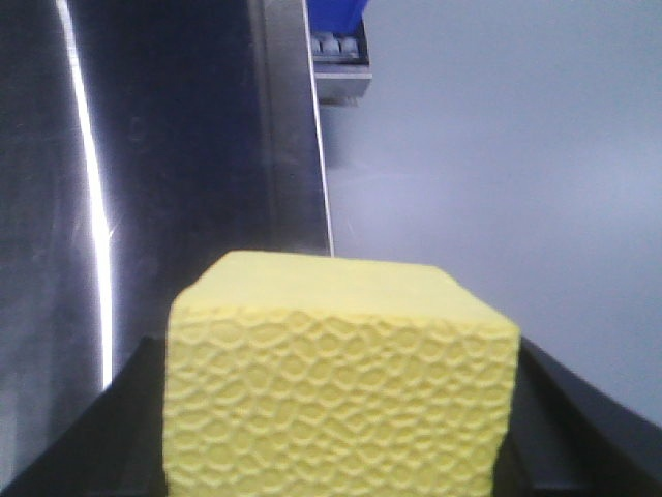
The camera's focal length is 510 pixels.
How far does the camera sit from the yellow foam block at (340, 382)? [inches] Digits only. 3.3
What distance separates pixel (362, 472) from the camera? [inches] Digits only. 3.4
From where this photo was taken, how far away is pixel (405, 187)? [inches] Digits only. 40.1
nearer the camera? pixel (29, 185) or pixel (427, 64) pixel (29, 185)
